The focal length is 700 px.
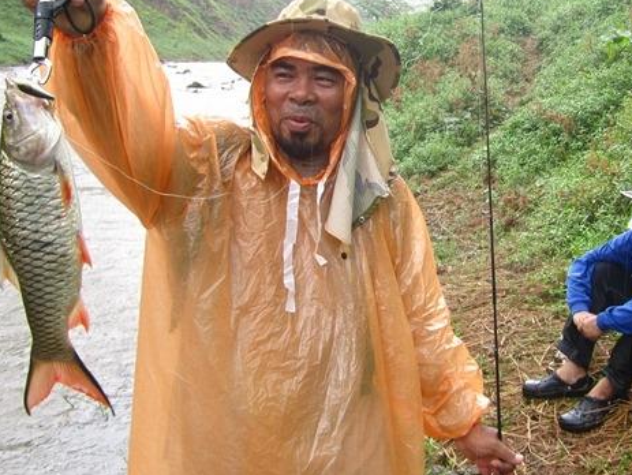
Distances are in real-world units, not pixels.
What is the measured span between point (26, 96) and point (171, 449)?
104cm

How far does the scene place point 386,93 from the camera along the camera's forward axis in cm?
220

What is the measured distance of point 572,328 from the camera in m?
3.99

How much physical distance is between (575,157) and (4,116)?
6.59 m

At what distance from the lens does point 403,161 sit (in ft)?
31.2

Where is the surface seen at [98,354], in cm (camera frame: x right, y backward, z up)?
(-158, -530, -85)

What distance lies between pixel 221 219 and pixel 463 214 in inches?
220

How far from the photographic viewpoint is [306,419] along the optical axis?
190 centimetres

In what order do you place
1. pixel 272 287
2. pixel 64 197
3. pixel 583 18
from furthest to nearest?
pixel 583 18
pixel 272 287
pixel 64 197

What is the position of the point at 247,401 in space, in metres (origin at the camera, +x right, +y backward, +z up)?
(-0.18, -1.88, -0.43)

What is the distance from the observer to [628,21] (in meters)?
9.80

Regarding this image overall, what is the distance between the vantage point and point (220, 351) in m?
1.91

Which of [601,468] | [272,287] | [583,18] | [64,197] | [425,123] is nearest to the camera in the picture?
[64,197]

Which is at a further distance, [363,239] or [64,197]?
[363,239]

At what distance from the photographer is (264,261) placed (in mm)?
1923

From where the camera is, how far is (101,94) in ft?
5.58

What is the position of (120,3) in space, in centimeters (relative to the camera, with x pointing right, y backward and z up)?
(-48, -172, 58)

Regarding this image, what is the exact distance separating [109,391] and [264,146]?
3364mm

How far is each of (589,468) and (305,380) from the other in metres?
2.11

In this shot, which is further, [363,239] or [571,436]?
[571,436]

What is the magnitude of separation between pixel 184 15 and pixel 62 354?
55.4 metres

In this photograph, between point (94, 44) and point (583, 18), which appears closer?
point (94, 44)

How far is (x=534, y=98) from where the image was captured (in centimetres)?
929
